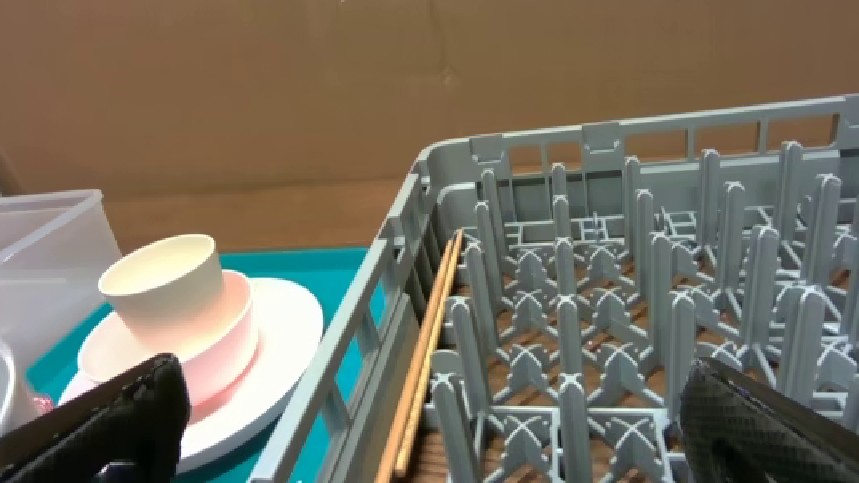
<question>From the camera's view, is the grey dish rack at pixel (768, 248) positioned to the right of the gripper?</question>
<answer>yes</answer>
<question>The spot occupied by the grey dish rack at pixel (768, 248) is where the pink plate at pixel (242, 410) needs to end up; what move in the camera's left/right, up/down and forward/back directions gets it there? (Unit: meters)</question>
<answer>0.302 meters to the right, 0.111 meters up, 0.059 meters back</answer>
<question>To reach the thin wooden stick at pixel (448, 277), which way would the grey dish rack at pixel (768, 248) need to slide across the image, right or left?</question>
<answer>left</answer>
